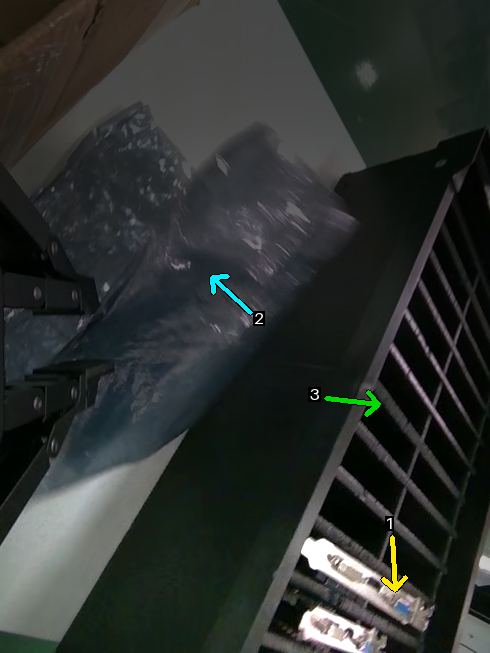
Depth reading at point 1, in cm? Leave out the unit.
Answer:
31.3
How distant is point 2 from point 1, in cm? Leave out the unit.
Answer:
29.3
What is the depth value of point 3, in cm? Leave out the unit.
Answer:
36.4
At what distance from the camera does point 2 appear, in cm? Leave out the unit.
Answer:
35.0
